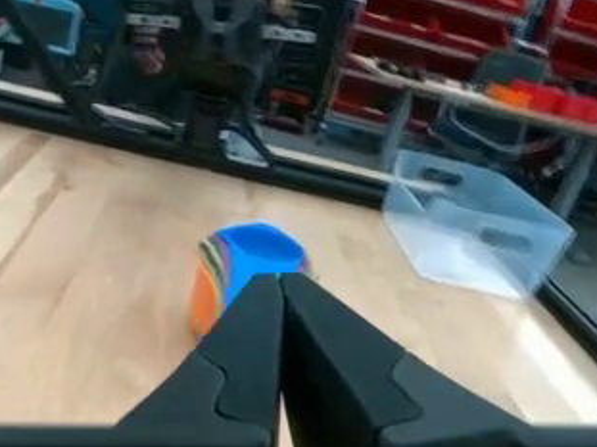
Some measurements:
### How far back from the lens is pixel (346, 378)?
~2.8 inches.

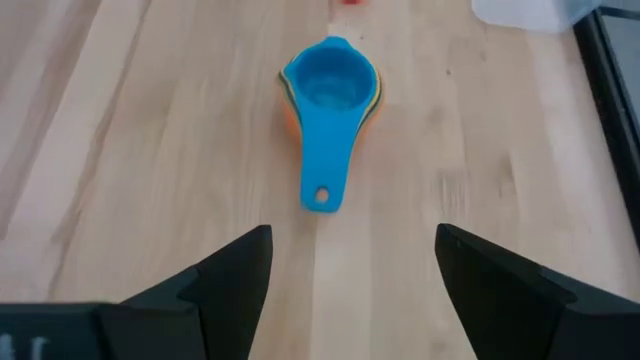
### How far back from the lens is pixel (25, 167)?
~10.0 inches.

